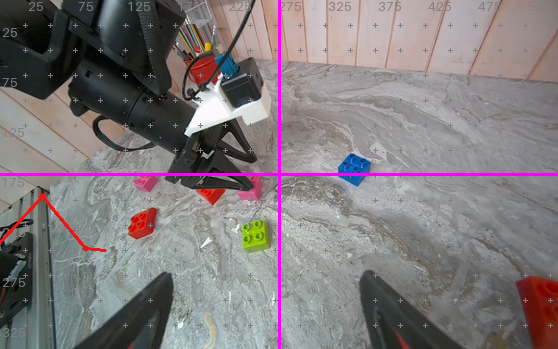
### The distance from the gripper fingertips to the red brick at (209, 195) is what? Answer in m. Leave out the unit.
0.258

